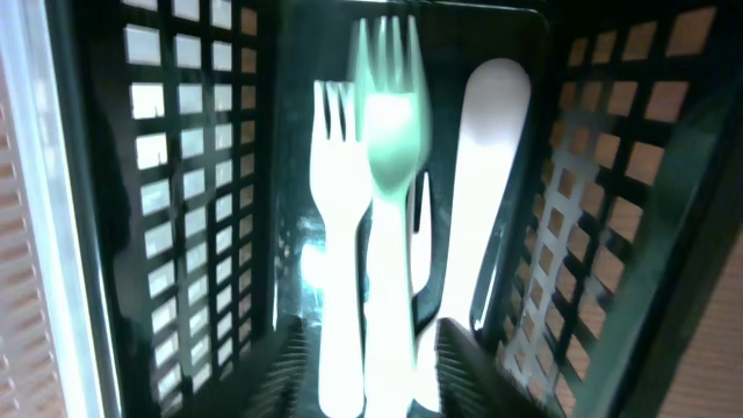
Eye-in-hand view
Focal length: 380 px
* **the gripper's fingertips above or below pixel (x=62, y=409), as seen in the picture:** Above.
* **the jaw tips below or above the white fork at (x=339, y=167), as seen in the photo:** Below.
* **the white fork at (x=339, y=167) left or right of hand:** Left.
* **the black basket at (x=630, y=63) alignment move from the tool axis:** 6.3 cm to the right and 6.5 cm up.
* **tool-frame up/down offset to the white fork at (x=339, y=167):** 2.3 cm up.
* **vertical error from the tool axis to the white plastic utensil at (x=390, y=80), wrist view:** 5.6 cm up.
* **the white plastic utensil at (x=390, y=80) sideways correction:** 0.8 cm to the right.
